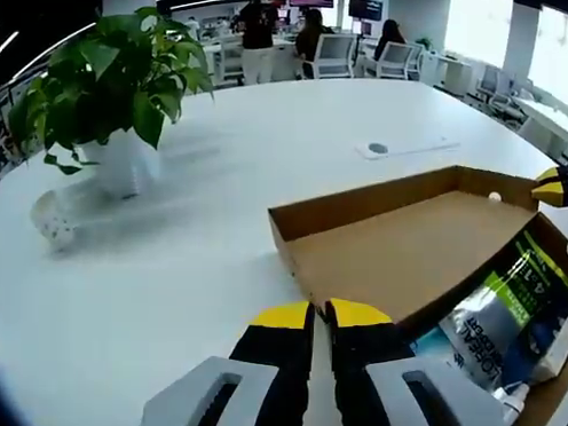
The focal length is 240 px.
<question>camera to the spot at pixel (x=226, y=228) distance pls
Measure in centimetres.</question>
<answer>I'd estimate 31.4 centimetres.</answer>
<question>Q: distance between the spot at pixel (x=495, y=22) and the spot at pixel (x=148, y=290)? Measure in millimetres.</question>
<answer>Around 5935 millimetres.</answer>
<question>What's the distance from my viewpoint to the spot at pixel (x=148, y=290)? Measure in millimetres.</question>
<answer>Somewhere near 246 millimetres.</answer>
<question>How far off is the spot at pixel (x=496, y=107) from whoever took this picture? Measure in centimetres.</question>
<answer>About 231.5 centimetres.</answer>
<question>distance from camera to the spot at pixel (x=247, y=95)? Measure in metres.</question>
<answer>Roughly 0.726 metres from the viewpoint.</answer>
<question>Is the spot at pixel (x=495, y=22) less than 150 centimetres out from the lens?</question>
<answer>no</answer>
